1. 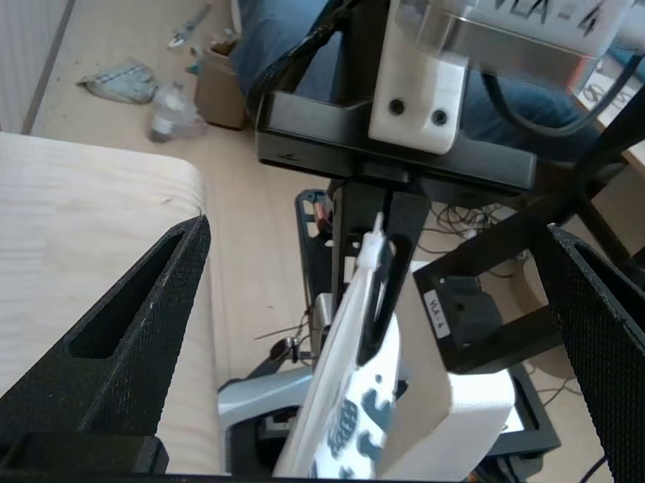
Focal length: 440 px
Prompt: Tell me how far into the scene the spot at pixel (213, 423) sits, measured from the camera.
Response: 0.31 m.

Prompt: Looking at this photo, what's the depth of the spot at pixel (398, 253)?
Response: Maybe 0.20 m.

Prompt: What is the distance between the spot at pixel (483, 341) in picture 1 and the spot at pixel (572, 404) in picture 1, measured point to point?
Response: About 1.46 m apart.

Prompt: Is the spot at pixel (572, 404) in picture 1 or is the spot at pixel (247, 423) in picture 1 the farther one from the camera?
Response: The spot at pixel (572, 404) in picture 1 is deeper.

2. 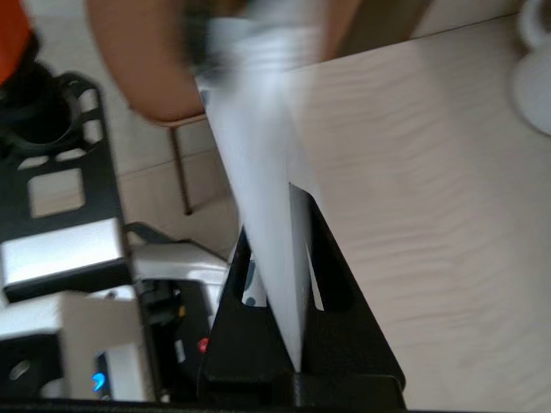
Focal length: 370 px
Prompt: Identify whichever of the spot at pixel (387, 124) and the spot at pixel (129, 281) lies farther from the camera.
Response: The spot at pixel (129, 281) is further.

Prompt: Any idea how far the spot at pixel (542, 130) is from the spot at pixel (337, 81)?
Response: About 0.19 m, straight-line.

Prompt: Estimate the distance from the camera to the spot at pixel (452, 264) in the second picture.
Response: About 0.30 m.

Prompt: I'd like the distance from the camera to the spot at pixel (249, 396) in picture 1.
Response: Close to 0.77 m.

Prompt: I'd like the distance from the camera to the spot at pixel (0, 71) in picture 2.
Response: Roughly 0.32 m from the viewpoint.

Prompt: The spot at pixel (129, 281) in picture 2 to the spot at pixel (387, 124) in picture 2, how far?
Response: approx 0.34 m

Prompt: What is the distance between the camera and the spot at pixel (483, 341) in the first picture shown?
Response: Estimated at 0.31 m.

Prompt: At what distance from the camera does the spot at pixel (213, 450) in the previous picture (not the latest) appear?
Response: About 0.29 m from the camera.

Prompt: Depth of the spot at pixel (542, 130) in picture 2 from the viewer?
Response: Depth: 0.35 m.

